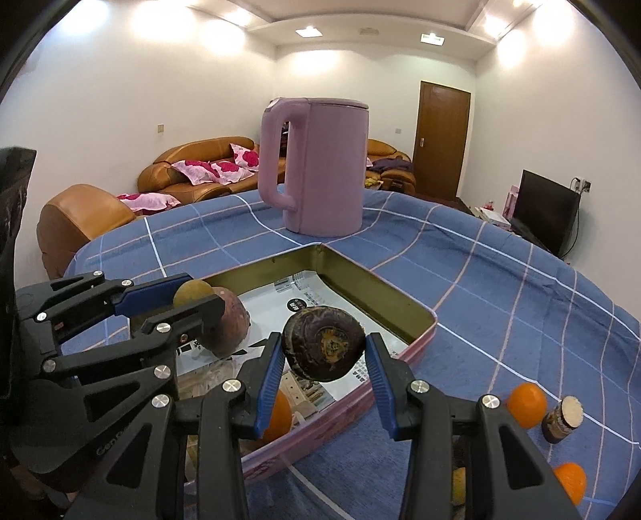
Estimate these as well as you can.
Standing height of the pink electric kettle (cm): 20
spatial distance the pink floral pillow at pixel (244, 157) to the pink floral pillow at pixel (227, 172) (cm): 61
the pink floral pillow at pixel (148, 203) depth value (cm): 113
